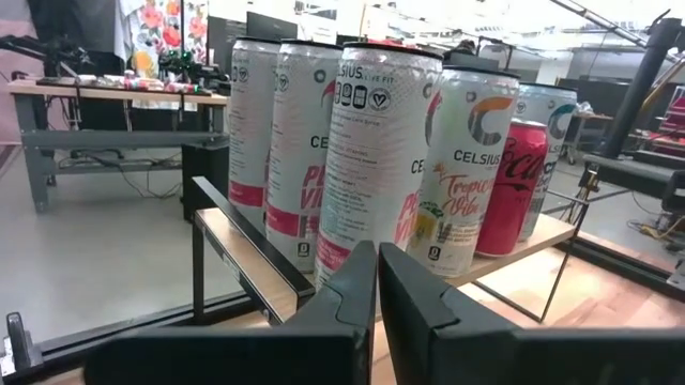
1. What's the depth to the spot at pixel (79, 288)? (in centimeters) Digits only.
163.7
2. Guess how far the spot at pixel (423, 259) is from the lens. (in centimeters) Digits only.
26.5
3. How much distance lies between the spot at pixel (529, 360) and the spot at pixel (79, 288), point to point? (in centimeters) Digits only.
209.9
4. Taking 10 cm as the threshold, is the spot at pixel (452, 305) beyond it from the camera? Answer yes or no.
No.
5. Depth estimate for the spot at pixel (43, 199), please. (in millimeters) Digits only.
2261
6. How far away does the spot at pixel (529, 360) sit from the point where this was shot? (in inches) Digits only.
1.4
